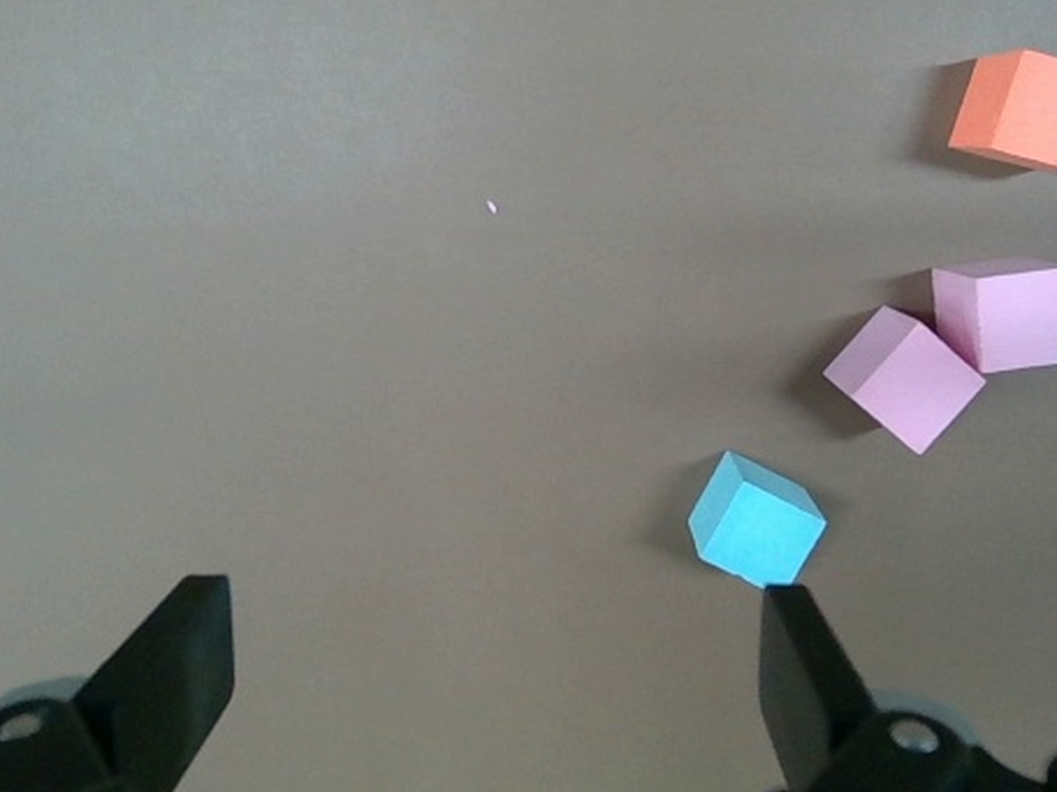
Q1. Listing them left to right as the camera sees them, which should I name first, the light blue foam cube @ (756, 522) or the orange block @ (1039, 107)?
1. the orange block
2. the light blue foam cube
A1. 2. the light blue foam cube

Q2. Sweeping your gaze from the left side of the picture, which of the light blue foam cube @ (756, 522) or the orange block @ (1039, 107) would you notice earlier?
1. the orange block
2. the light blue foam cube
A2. 2. the light blue foam cube

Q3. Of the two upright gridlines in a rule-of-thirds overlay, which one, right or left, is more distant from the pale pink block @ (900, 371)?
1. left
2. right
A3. 1. left

